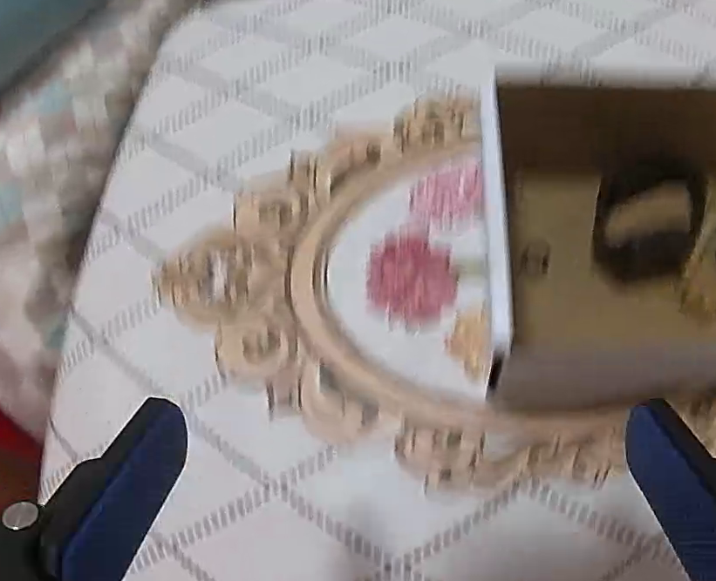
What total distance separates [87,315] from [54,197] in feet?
0.354

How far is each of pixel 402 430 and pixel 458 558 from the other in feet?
0.201

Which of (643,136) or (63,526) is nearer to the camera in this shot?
(63,526)

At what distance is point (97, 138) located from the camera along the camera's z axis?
0.354 metres

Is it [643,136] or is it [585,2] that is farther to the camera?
[585,2]

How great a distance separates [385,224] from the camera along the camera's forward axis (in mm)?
267

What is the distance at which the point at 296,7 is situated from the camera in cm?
35.2

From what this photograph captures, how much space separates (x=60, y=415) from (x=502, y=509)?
229mm

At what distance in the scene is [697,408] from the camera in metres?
0.202

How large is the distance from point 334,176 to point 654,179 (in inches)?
6.60

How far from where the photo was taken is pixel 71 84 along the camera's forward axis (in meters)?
0.344

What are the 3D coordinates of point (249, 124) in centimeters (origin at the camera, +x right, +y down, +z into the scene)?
(-6.7, -9.9, 31.0)

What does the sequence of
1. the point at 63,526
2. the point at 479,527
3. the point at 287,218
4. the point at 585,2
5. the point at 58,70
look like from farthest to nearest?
the point at 58,70 → the point at 585,2 → the point at 287,218 → the point at 479,527 → the point at 63,526

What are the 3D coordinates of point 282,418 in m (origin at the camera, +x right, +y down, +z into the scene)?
(-0.034, 0.058, 0.237)

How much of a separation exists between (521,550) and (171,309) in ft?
0.669

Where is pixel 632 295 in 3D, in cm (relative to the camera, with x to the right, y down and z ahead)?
(12.8, 0.4, 22.7)

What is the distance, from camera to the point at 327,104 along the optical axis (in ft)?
1.003

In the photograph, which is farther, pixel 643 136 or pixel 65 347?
pixel 65 347

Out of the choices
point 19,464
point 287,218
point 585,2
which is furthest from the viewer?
point 19,464

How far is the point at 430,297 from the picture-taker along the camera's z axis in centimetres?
24.8

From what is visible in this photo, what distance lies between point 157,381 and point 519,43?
0.291 meters

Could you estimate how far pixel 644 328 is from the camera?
221 mm

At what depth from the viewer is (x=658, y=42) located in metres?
0.286
